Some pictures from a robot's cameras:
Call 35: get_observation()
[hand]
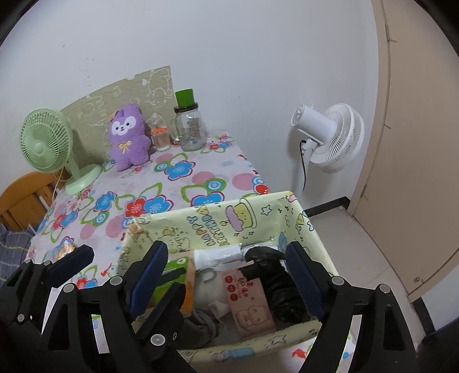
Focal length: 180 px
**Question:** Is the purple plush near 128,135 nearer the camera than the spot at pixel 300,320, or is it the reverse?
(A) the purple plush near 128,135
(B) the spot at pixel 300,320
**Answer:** (B) the spot at pixel 300,320

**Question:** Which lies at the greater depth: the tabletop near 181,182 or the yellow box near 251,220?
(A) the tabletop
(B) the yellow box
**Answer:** (A) the tabletop

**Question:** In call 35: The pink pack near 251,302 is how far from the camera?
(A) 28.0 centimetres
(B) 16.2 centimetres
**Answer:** (B) 16.2 centimetres

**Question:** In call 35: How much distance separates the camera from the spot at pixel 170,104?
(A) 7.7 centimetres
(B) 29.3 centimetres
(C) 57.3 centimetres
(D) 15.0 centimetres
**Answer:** (C) 57.3 centimetres

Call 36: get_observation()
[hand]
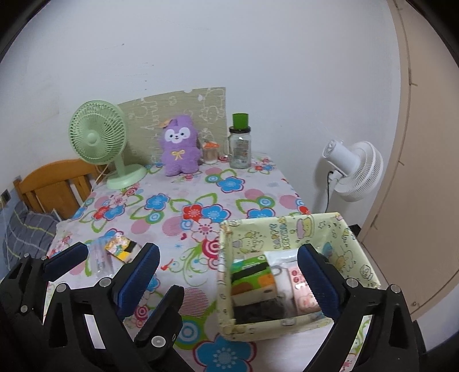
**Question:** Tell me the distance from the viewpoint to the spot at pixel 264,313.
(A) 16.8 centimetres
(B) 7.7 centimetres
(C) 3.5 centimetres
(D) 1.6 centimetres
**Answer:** (A) 16.8 centimetres

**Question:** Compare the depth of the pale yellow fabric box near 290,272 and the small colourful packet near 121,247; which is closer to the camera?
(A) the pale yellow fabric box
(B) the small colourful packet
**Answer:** (A) the pale yellow fabric box

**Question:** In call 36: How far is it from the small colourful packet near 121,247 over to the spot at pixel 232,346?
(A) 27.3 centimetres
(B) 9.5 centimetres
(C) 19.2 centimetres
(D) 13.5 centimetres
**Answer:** (A) 27.3 centimetres

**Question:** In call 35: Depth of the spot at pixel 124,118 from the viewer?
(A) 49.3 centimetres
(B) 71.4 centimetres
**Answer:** (A) 49.3 centimetres

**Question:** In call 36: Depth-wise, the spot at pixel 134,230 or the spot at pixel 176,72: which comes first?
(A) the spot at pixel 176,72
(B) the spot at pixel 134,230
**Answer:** (B) the spot at pixel 134,230

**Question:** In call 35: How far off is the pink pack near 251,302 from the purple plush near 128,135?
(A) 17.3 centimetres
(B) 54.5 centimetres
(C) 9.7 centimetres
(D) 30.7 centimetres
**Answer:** (B) 54.5 centimetres

